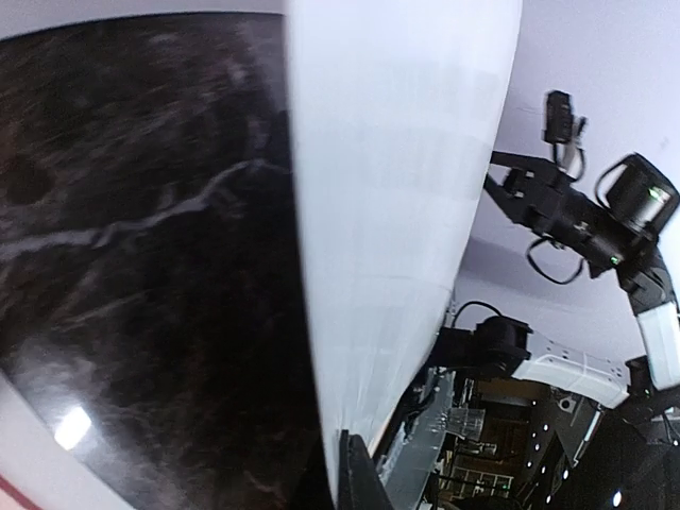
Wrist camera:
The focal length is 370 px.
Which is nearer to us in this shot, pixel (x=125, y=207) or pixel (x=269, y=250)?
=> pixel (x=125, y=207)
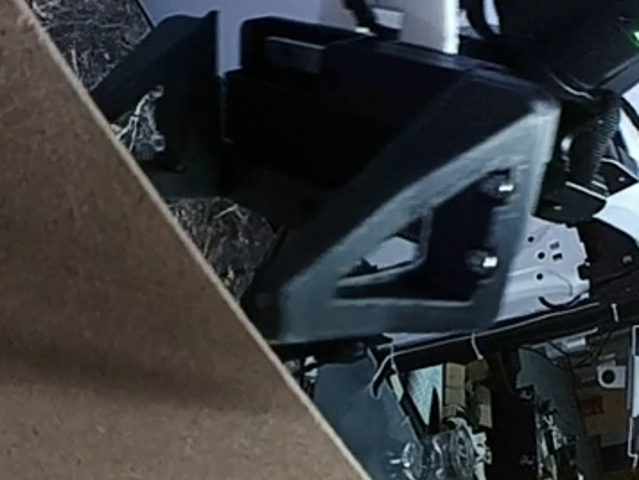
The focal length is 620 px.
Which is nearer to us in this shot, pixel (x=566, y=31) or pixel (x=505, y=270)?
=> pixel (x=505, y=270)
